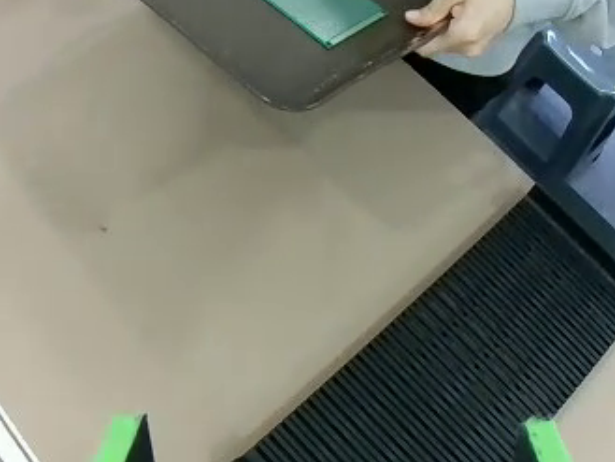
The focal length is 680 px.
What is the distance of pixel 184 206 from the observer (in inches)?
27.14

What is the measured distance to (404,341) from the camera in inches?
24.93

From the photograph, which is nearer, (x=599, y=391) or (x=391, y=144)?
(x=599, y=391)

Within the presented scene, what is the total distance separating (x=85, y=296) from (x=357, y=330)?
271mm

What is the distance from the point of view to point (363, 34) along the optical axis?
0.592 m

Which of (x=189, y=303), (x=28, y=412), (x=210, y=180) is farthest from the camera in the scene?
(x=210, y=180)

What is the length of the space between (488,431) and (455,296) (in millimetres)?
138

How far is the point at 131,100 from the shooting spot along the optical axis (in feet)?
2.430

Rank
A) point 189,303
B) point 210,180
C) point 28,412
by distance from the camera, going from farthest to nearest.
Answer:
point 210,180, point 189,303, point 28,412

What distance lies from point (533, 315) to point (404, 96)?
30.2 cm

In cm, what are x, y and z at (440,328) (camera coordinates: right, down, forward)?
(12.9, 9.5, 64.3)

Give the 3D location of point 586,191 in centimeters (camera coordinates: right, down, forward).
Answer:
(78.0, -11.3, 177.6)

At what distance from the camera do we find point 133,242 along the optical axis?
0.666 meters

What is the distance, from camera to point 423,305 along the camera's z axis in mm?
650

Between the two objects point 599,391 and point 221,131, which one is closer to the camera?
point 599,391

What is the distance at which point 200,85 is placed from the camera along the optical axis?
0.759 metres

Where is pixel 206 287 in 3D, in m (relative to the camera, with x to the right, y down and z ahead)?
(-0.099, 0.055, 0.655)

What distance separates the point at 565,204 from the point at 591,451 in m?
0.266

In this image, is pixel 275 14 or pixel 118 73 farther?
pixel 118 73

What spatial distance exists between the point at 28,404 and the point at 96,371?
0.074 m

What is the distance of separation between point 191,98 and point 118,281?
0.232 metres

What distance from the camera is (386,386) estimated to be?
0.612 metres

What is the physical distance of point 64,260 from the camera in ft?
2.127
